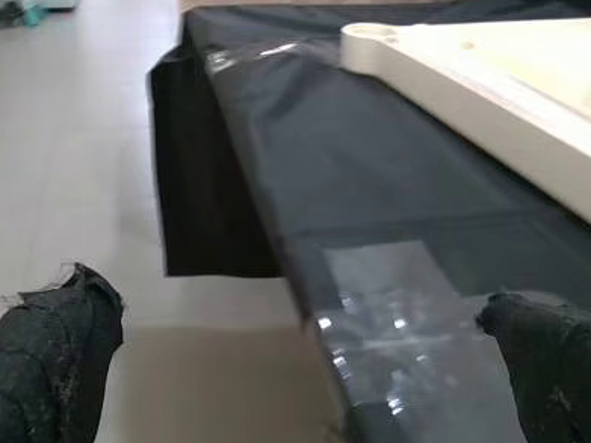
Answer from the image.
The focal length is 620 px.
From this vantage point, how far off is point <322, 58>? Roughly is fine.

61 centimetres

For point <278, 6> and point <455, 337>, which is farther from the camera?

point <278, 6>

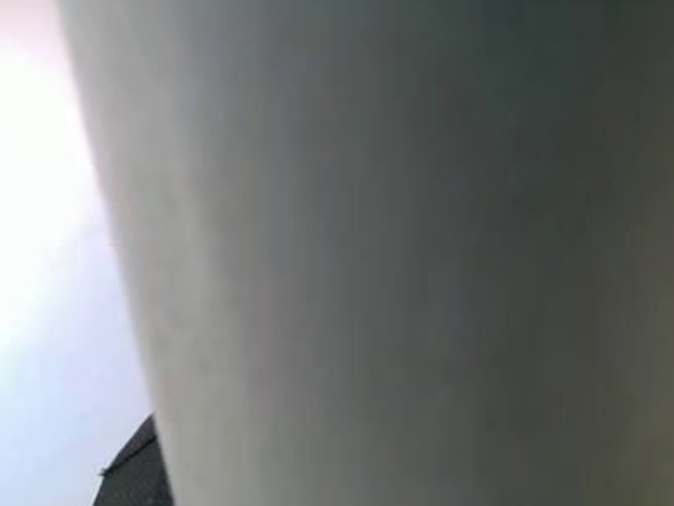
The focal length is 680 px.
From this vantage point, how far off is point <620, 102>? Roughly is fine.

4 centimetres

